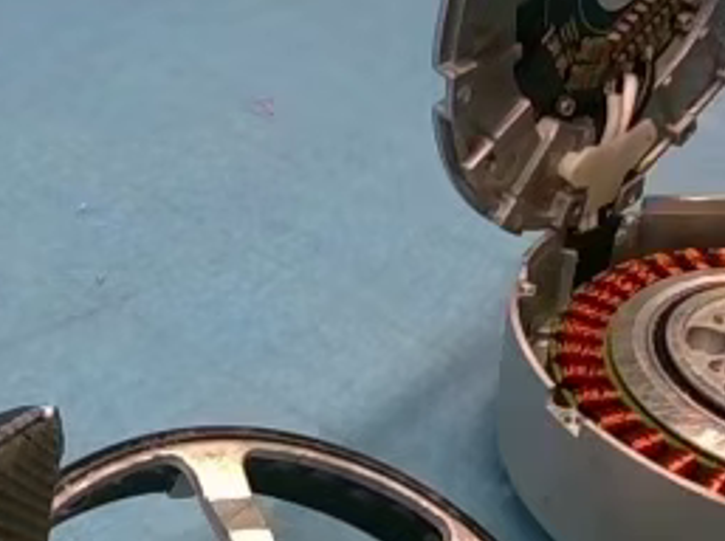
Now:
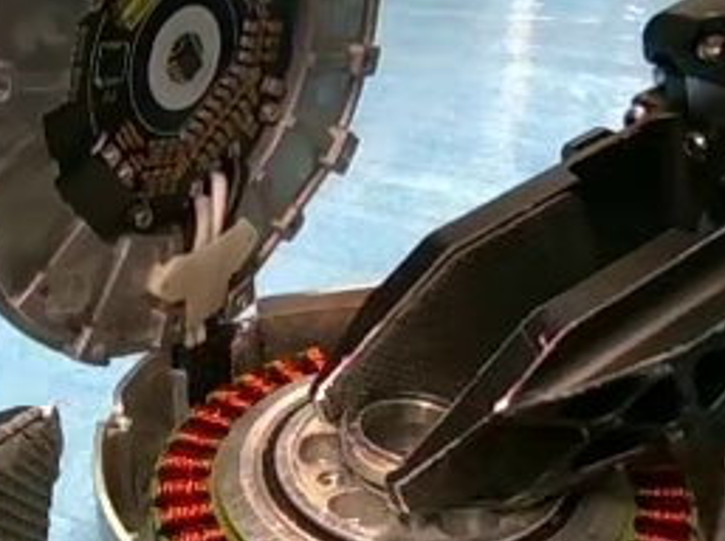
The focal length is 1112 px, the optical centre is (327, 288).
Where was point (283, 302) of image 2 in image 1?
[661, 203]
